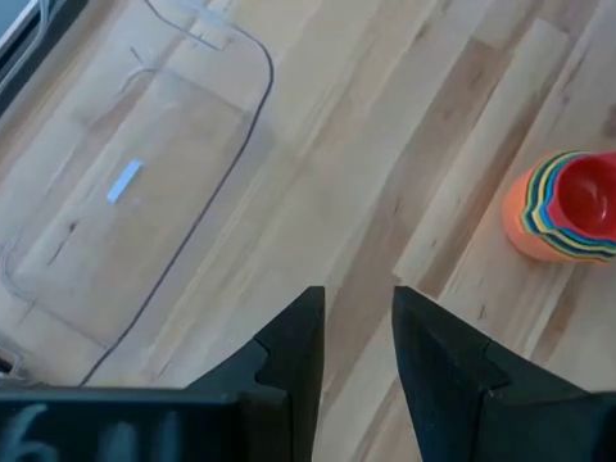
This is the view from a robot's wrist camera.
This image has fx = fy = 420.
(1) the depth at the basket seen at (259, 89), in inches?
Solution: about 14.7 inches
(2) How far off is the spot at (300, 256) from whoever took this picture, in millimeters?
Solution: about 349 millimeters
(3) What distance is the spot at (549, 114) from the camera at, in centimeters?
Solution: about 36.5 centimeters
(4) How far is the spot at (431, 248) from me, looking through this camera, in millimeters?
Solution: about 348 millimeters
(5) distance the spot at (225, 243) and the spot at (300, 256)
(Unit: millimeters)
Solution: about 64 millimeters
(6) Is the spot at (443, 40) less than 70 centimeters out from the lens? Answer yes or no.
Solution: yes
